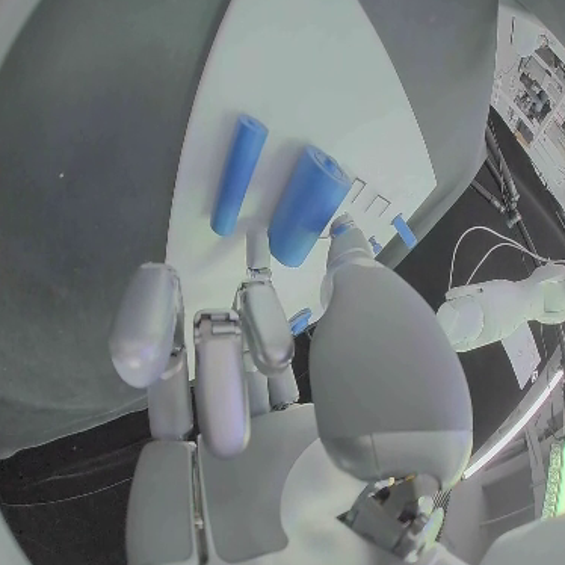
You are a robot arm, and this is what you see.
camera-to-pixel <192, 308> distance: 16.8 centimeters.
closer to viewer the thick blue cylinder at <308, 201> vs pixel <441, 112>: The thick blue cylinder at <308, 201>.
proximity winner pixel <410, 120> vs pixel <179, 123>: Pixel <179, 123>.
depth to pixel <321, 215>: 11.2 centimeters.
nearest to cam (pixel <449, 242>|pixel <219, 185>): Pixel <219, 185>.
dist pixel <219, 185> to the thick blue cylinder at <308, 201>: 4.7 centimeters.
